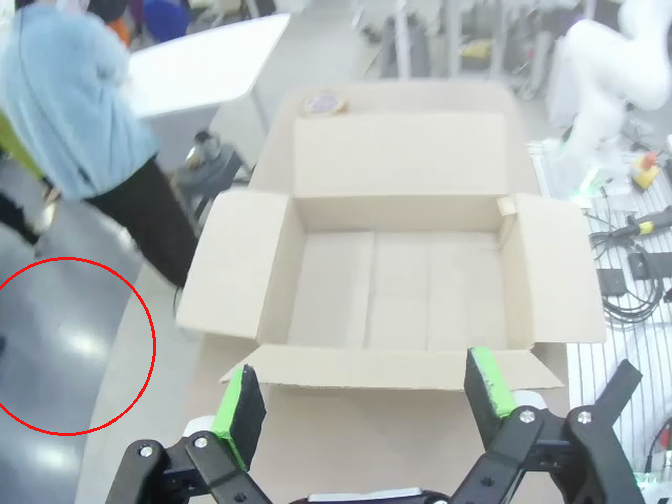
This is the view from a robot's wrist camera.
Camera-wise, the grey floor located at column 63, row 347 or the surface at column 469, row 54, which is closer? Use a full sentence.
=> Looking at the grey floor located at column 63, row 347 and the surface at column 469, row 54, what sits nearer the lens is the grey floor located at column 63, row 347.
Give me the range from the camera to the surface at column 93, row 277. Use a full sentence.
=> The camera depth at the surface at column 93, row 277 is 1.91 m.
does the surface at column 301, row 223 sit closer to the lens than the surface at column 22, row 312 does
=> Yes.
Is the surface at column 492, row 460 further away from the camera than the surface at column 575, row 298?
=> No.
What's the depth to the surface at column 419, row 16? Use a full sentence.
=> From where the picture was taken, the surface at column 419, row 16 is about 2.01 m away.
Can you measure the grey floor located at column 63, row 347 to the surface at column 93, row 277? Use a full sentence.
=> The grey floor located at column 63, row 347 and the surface at column 93, row 277 are 0.45 m apart.
